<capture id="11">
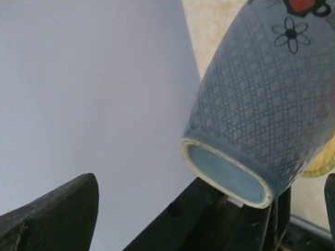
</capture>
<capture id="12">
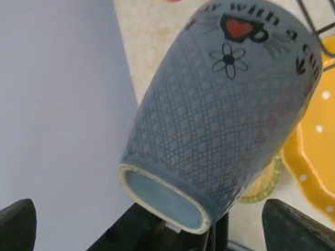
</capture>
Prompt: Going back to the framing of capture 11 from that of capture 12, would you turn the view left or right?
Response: left

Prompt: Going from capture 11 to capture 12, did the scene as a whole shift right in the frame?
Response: no

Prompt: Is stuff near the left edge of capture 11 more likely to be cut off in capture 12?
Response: yes

